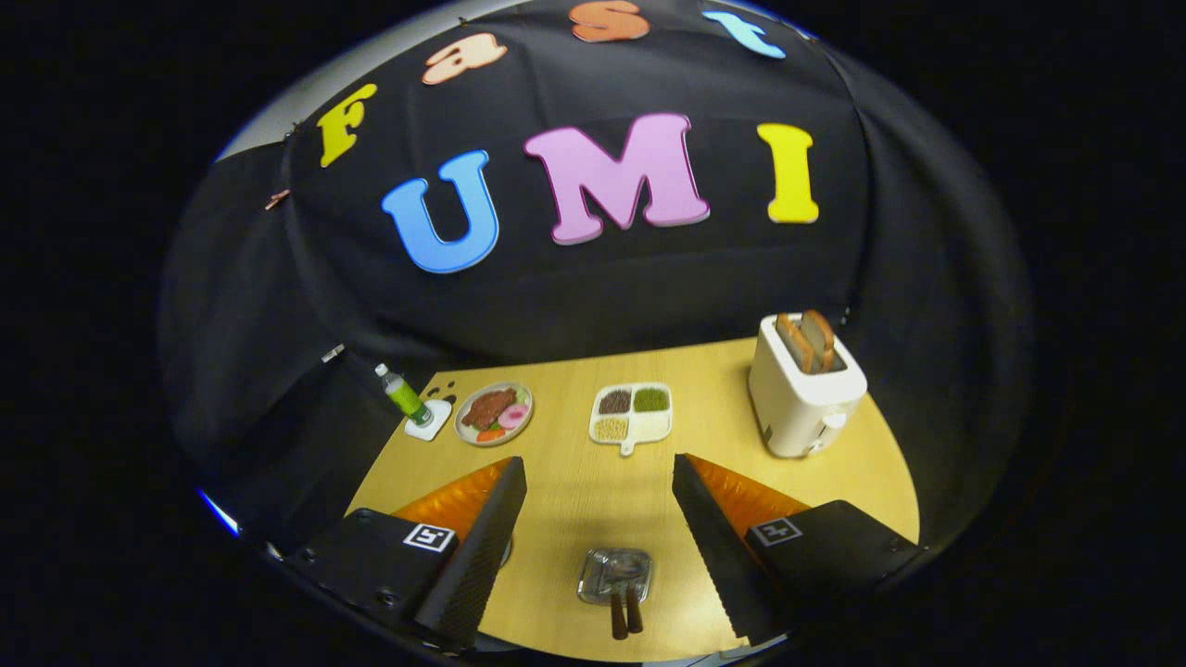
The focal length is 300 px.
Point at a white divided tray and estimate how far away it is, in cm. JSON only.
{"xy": [649, 424], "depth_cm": 54.9}
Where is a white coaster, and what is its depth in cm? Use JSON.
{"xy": [438, 406], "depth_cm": 75.5}
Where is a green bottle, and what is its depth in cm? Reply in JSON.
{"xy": [401, 395], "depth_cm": 62.4}
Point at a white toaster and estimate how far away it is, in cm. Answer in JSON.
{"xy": [804, 404], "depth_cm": 29.7}
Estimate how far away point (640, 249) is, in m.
0.637
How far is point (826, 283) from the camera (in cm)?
62.5
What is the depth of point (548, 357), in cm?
85.4
